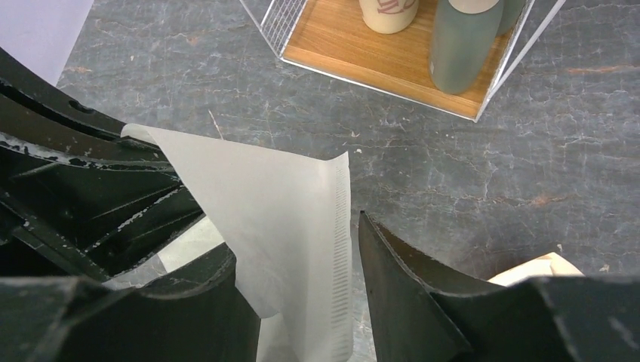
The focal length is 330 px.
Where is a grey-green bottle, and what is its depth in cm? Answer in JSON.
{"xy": [467, 18], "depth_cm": 29.6}
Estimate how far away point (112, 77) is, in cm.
59.0
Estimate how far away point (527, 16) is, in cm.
41.6
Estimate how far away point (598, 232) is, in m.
0.37
